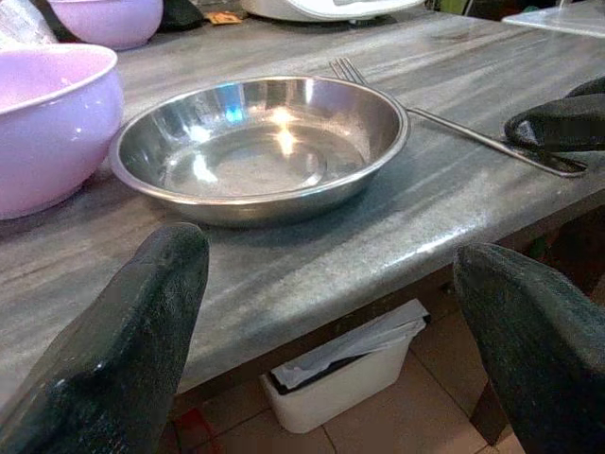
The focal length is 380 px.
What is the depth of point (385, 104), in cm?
22.4
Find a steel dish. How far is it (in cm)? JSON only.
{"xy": [261, 142], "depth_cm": 24.1}
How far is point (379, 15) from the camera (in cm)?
52.9
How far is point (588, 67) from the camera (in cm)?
32.7
